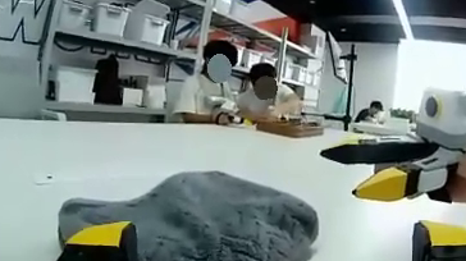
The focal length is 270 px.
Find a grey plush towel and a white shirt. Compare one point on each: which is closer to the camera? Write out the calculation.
Grey plush towel: at (218, 232), depth ≈ 20.1 cm
White shirt: at (197, 94), depth ≈ 171.7 cm
Compare the depths: 20.1 < 171.7
Closer to the camera: grey plush towel
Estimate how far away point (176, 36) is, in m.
2.97
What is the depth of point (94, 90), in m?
2.06
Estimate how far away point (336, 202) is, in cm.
46.2
